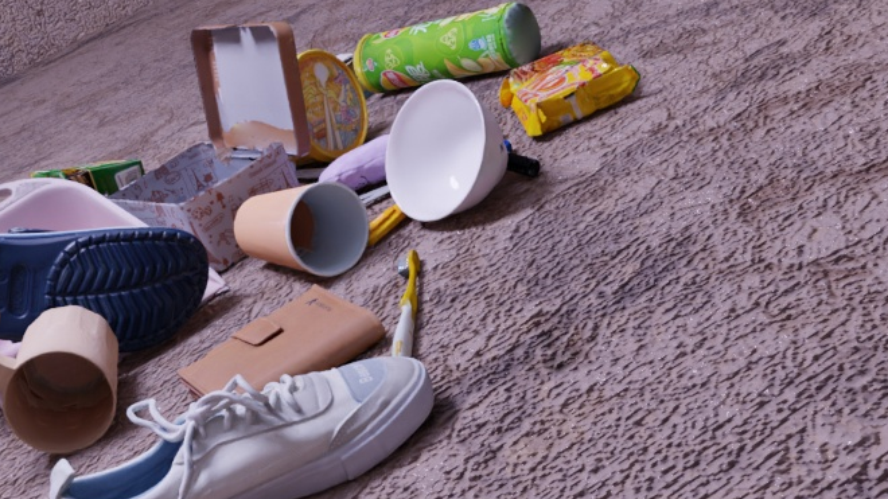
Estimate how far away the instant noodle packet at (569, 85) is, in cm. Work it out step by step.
Endpoints: (515, 116), (632, 66)
True size ≈ 11.7 cm
Size in the image = sqrt((632 - 515)^2 + (116 - 66)^2) = 127 px
Focal length ≈ 1230 px
Distance from the camera = focal length * true size / size in the image = 1230 * 11.7 / 127 = 113.3 cm
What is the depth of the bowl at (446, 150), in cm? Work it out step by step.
Endpoints: (443, 79), (442, 219)
True size ≈ 11.8 cm
Size in the image = sqrt((443 - 442)^2 + (219 - 79)^2) = 140 px
Distance from the camera = focal length * true size / size in the image = 1230 * 11.8 / 140 = 103.7 cm
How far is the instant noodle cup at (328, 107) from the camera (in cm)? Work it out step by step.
Endpoints: (322, 49), (322, 164)
True size ≈ 12.2 cm
Size in the image = 164 - 49 = 115 px
Distance from the camera = focal length * true size / size in the image = 1230 * 12.2 / 115 = 130.5 cm
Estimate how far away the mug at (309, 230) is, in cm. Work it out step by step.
Endpoints: (233, 230), (368, 230)
True size ≈ 11.7 cm
Size in the image = 368 - 233 = 135 px
Distance from the camera = focal length * true size / size in the image = 1230 * 11.7 / 135 = 106.6 cm
